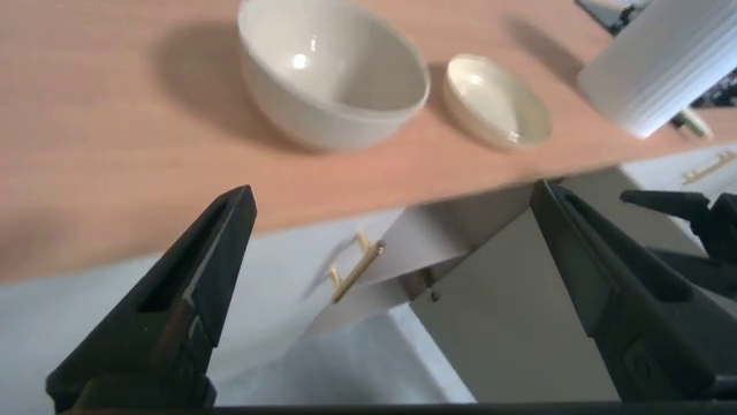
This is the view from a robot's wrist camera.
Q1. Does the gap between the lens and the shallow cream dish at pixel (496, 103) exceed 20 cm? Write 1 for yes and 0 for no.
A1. 1

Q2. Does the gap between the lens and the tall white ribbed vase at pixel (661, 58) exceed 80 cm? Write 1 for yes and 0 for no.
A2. 0

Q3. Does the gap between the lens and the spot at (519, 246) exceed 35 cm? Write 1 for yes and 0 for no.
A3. 1

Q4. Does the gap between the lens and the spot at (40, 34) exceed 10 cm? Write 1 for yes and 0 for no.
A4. 1

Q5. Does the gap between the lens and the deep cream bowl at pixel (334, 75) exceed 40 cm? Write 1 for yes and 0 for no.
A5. 0

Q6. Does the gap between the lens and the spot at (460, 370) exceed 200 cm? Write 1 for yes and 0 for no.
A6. 0

